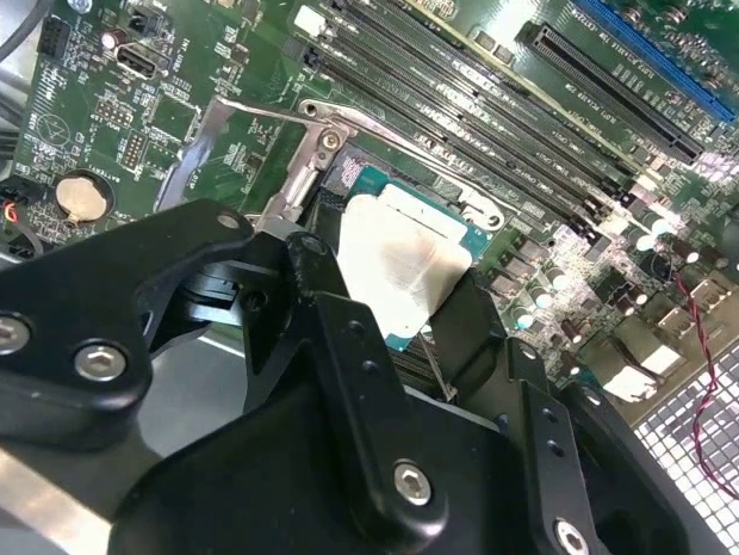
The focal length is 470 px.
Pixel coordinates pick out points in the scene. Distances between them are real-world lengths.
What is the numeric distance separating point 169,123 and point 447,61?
0.112 meters

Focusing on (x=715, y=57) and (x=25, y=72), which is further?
(x=25, y=72)

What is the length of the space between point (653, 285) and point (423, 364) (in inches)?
4.80

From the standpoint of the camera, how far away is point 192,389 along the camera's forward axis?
0.677ft

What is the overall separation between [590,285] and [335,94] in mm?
155

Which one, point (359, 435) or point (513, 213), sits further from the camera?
point (513, 213)

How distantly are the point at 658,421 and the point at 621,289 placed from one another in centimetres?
6.6

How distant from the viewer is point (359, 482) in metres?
0.064

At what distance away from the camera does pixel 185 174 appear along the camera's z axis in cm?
13.9

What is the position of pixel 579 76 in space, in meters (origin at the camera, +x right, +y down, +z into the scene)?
(0.082, -0.078, 0.183)

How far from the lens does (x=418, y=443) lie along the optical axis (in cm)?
7.1

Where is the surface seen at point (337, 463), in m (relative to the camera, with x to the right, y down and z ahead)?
(-0.005, 0.028, 0.070)

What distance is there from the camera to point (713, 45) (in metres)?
0.142

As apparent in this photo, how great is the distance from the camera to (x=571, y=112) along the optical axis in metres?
0.193

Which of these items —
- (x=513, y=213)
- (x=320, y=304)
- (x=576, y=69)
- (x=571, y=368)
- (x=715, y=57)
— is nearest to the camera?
(x=320, y=304)

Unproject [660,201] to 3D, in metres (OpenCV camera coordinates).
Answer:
(0.133, -0.035, 0.215)

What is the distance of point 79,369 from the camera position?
6.0cm

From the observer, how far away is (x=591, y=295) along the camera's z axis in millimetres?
241

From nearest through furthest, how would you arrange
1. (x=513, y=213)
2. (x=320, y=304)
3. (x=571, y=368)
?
1. (x=320, y=304)
2. (x=513, y=213)
3. (x=571, y=368)

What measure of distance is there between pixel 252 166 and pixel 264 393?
12.4 centimetres

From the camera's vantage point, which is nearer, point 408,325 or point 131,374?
point 131,374

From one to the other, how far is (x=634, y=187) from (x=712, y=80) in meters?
0.045

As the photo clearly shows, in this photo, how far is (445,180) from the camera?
0.204 meters
